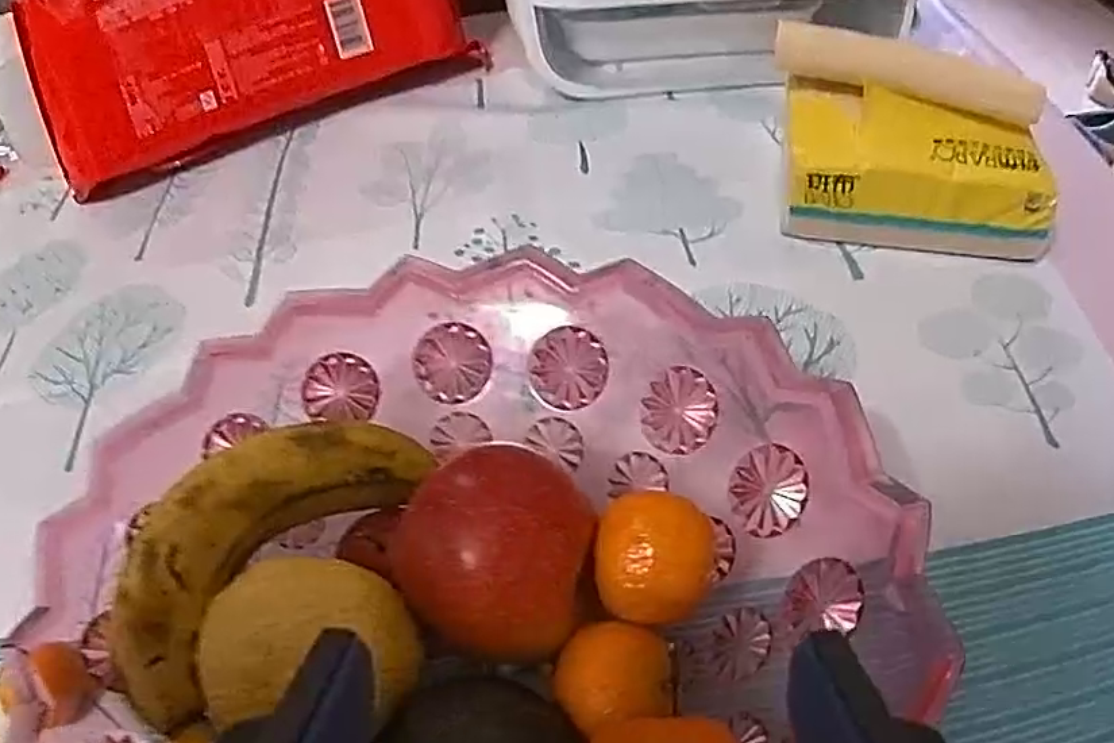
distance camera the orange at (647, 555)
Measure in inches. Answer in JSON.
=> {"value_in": 9.2}
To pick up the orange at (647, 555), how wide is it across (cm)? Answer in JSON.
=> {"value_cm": 3.4}
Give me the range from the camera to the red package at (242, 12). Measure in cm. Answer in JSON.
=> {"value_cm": 43.7}
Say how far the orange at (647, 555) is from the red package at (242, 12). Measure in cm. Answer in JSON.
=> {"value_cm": 42.6}
